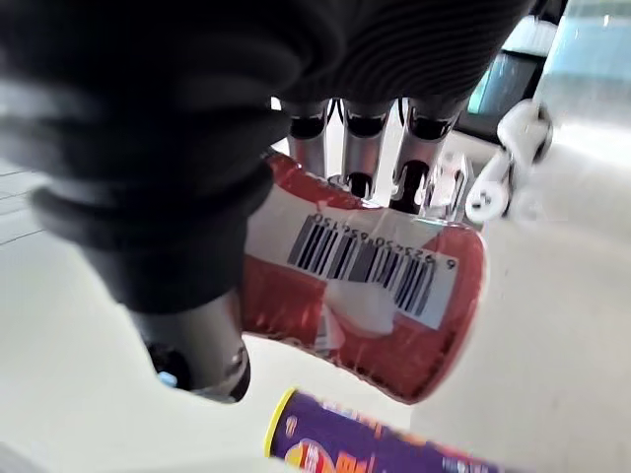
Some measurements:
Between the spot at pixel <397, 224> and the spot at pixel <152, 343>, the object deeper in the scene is the spot at pixel <397, 224>.
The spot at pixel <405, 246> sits 3.5 in from the camera.
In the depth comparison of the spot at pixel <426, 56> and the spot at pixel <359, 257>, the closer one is the spot at pixel <426, 56>.
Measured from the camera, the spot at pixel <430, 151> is 5.4 in away.
